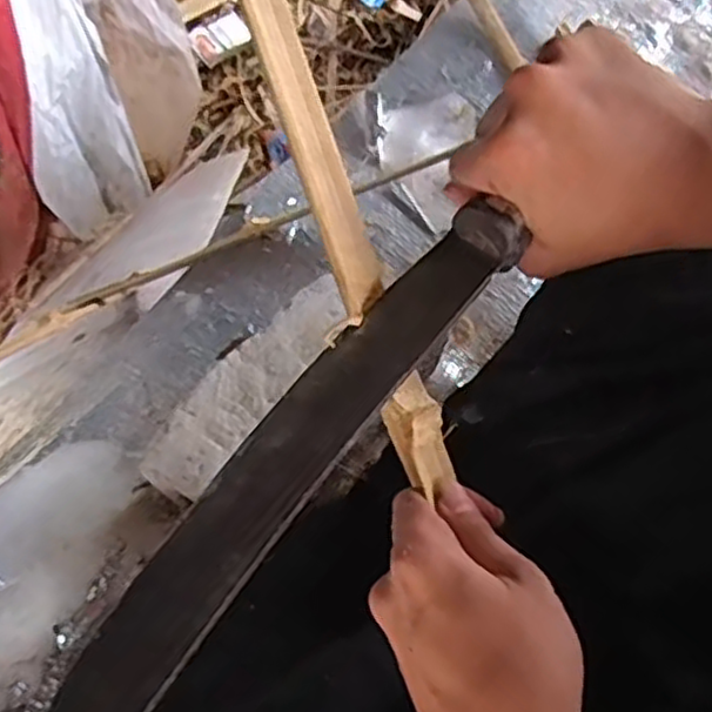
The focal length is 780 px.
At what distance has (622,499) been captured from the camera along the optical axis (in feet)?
1.530

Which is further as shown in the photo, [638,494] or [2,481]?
[2,481]

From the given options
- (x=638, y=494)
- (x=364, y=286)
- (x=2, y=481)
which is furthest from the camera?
(x=2, y=481)

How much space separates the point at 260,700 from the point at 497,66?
626mm

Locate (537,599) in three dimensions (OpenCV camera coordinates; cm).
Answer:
(6.8, 9.1, 27.4)

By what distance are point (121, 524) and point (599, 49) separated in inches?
19.90

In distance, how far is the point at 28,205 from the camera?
4.076 ft

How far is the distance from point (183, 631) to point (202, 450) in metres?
0.316

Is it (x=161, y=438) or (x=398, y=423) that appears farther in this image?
(x=161, y=438)

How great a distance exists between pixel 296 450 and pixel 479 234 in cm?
12.5

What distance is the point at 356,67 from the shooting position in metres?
1.412

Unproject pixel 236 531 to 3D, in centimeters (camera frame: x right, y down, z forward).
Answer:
(-4.5, 6.9, 29.7)

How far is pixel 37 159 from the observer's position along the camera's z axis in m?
1.142

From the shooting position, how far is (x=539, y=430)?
50.3 centimetres

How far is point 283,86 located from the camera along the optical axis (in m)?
0.369

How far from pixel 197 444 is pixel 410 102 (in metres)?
0.415

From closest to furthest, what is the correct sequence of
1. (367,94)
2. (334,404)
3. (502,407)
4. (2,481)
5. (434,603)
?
(434,603), (334,404), (502,407), (2,481), (367,94)

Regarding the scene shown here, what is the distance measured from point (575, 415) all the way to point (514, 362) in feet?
0.197

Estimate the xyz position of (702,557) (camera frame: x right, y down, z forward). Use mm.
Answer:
(211, 123, 441)

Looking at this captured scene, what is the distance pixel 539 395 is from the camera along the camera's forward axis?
50.7 centimetres

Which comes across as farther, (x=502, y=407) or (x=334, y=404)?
(x=502, y=407)

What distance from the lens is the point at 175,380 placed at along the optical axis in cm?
71.9

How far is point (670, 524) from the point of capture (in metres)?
0.453
